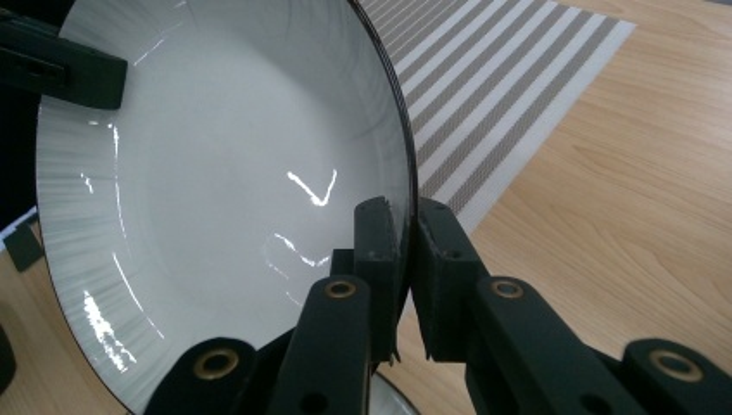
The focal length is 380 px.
Compute the depth difference, the spot at pixel (173,134) minus the spot at pixel (370,52). (Unit: cm) Leave out the unit.
5.5
From the spot at pixel (454,42), how far is the spot at pixel (639,166) in cm? Leave out the unit.
19.0
Give me the range from the camera to the spot at pixel (453,44). (Unit: cm) Leave out the unit.
35.0
what is distance of the spot at pixel (639,166) to the camera
(Unit: cm) Leave out the unit.
25.3
